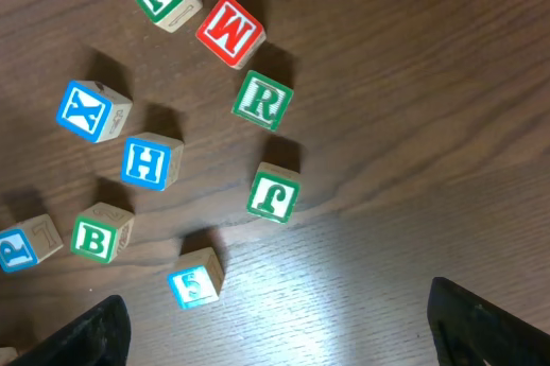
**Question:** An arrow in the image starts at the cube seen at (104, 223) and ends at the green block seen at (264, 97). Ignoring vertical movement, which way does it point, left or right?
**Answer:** right

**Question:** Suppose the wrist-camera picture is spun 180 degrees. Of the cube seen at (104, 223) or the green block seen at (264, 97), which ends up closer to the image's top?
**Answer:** the cube

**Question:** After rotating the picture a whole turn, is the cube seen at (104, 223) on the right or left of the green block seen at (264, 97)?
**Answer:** left

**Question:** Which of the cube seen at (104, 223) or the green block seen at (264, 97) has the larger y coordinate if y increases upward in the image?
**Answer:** the green block

